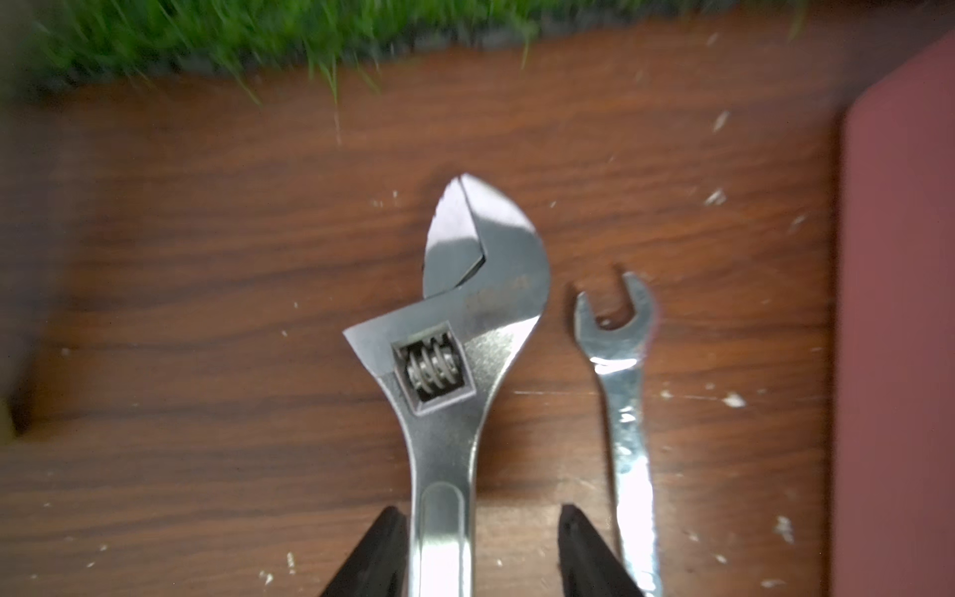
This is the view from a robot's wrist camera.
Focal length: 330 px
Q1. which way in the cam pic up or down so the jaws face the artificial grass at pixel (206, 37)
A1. up

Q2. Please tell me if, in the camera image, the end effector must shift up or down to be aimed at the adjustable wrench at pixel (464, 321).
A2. up

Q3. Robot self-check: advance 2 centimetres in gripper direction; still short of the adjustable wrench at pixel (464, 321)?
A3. Yes.

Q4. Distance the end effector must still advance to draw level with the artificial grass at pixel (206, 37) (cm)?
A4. 6.8

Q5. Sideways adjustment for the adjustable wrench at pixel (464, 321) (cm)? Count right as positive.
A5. -0.4

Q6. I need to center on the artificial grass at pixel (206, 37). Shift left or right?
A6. left

